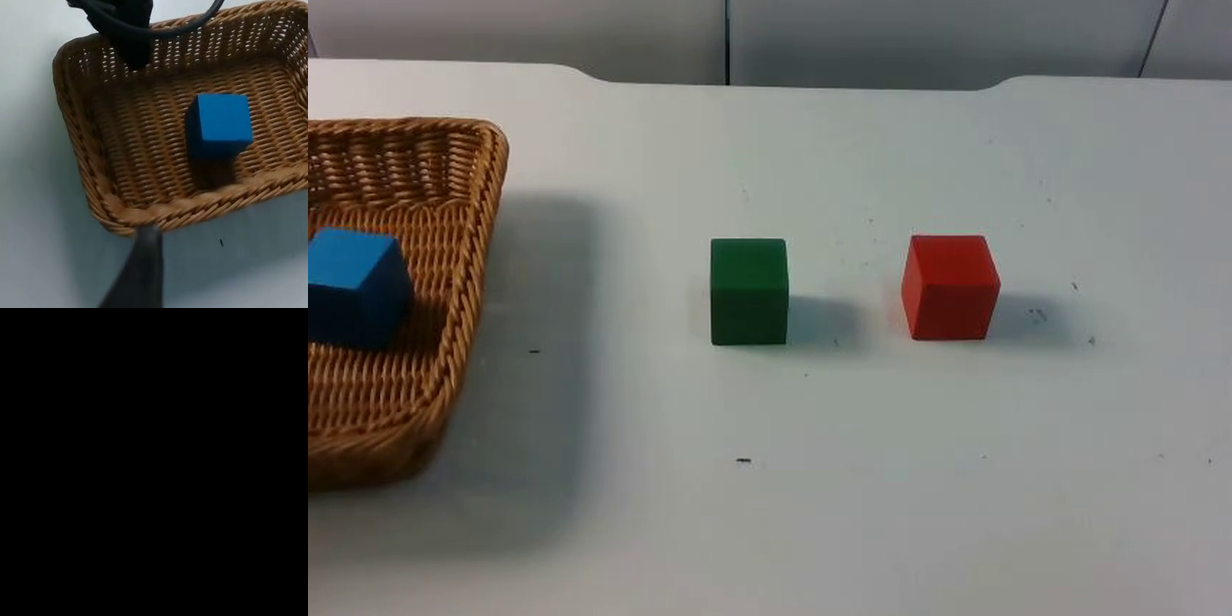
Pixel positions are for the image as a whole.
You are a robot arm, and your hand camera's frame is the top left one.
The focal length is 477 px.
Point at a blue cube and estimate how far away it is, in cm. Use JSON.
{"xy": [221, 123], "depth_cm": 44.6}
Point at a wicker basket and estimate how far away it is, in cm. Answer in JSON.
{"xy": [120, 190], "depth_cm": 46.5}
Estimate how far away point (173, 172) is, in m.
0.482
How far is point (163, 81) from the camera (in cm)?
51.8
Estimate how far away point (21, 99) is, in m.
0.490
